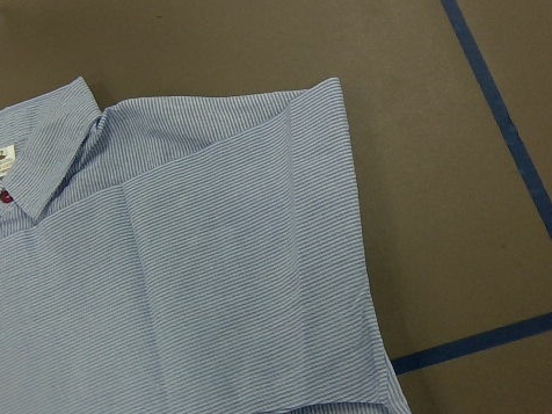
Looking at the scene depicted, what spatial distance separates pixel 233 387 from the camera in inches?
13.75

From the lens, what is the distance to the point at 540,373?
32.4 centimetres

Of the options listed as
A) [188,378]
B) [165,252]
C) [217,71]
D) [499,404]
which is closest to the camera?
[499,404]

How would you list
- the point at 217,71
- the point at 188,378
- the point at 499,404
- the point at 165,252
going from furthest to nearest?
the point at 217,71
the point at 165,252
the point at 188,378
the point at 499,404

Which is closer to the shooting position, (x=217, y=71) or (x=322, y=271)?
(x=322, y=271)

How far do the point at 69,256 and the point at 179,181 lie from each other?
103 millimetres

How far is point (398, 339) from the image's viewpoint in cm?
34.4

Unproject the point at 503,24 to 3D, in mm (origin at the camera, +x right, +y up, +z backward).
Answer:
(162, 129, -390)

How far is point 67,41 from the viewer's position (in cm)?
46.4

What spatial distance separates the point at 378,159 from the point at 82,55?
26.8 cm

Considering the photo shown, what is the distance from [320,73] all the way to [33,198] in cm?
24.7

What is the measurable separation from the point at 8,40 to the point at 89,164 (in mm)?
153

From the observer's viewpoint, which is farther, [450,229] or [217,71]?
[217,71]

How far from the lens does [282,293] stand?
1.179ft

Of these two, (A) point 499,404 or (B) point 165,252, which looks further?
(B) point 165,252

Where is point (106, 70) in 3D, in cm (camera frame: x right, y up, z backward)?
(-14.3, 11.5, -44.8)

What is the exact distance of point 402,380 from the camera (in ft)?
1.104

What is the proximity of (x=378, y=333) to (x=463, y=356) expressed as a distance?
0.053 metres

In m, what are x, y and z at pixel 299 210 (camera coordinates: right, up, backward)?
(0.016, -0.002, -0.365)

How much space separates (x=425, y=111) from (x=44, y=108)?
308 mm

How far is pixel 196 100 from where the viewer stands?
420mm

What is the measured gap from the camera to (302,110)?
0.389 m

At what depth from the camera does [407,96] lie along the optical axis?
389mm
